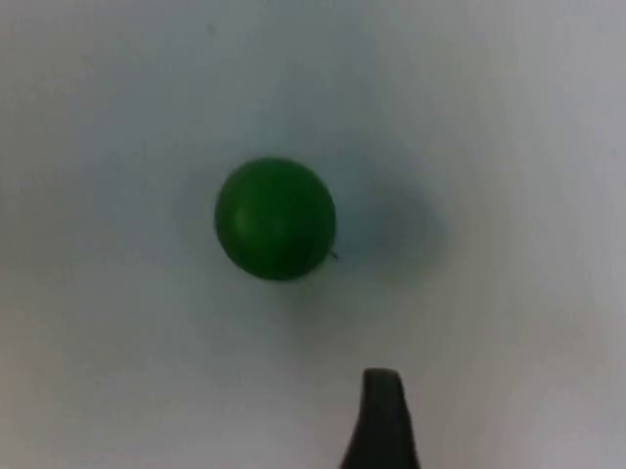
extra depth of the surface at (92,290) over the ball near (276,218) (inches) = 2.2
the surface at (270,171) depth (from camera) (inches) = 8.2
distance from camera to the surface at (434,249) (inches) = 9.1
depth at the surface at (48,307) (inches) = 10.3
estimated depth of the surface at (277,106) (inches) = 9.5
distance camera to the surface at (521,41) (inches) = 8.8
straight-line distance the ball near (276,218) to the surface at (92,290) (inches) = 4.1
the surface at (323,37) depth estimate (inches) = 9.3
